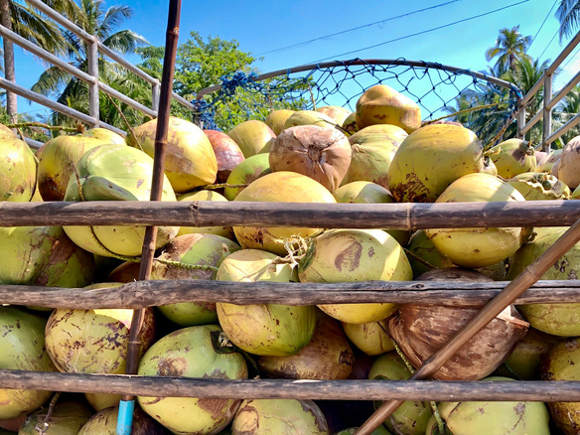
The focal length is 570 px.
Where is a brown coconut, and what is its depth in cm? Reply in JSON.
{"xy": [447, 323], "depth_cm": 91.2}
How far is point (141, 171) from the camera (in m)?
1.089
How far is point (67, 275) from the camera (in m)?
1.103
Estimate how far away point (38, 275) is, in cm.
106.7
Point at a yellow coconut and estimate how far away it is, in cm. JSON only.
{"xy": [281, 195], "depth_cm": 109.5}
